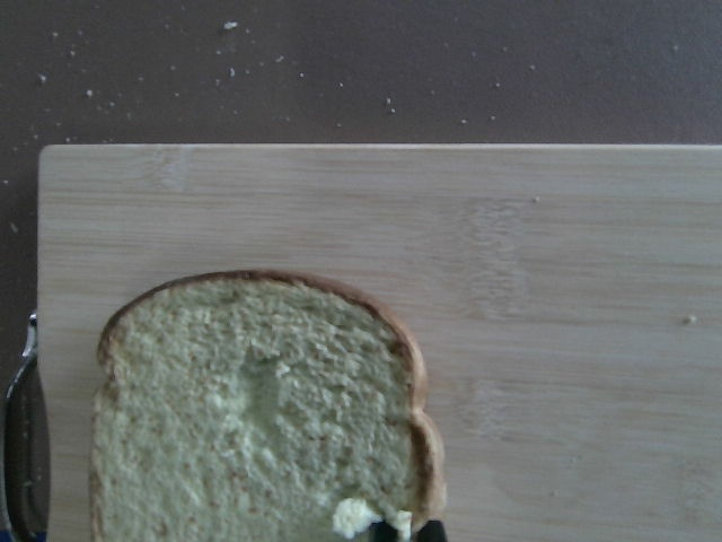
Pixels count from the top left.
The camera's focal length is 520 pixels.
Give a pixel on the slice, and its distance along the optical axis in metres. 249,419, 0.143 m
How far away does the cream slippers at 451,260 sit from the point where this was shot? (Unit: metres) cream slippers not found
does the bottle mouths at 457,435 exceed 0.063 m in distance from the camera can't see any bottle mouths
